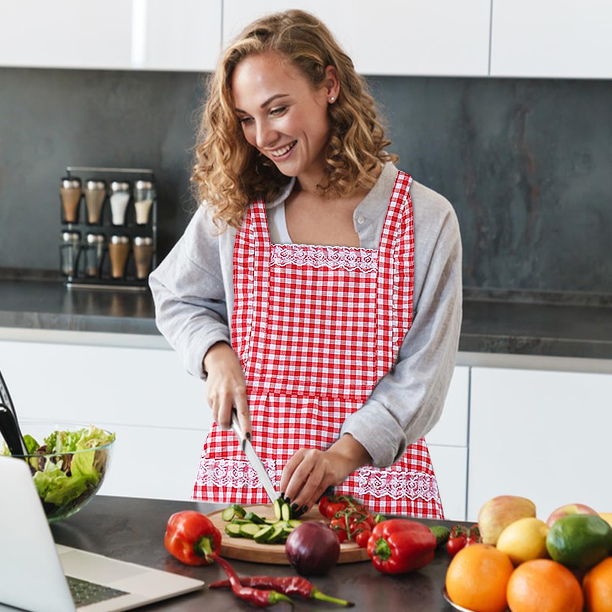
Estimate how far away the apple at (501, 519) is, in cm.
164.8
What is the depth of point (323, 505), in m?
1.85
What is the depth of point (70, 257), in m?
3.74
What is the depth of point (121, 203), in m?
3.69
